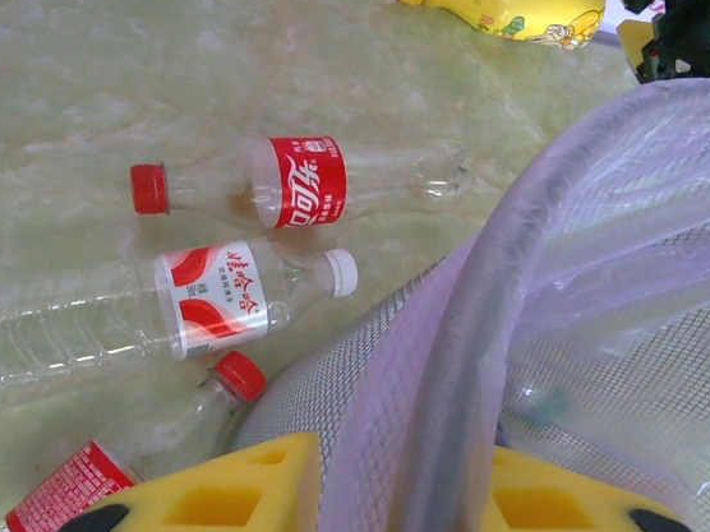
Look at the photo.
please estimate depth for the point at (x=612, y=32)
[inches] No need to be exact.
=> Somewhere near 25 in.
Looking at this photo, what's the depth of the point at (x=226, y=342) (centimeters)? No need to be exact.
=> The camera is 28 cm from the point at (x=226, y=342).
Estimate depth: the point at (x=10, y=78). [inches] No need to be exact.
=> Maybe 13 in.
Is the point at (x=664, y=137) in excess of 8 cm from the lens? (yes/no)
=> Yes.
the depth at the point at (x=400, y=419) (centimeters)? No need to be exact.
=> Roughly 8 cm.
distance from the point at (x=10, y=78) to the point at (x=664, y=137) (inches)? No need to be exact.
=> Close to 15 in.
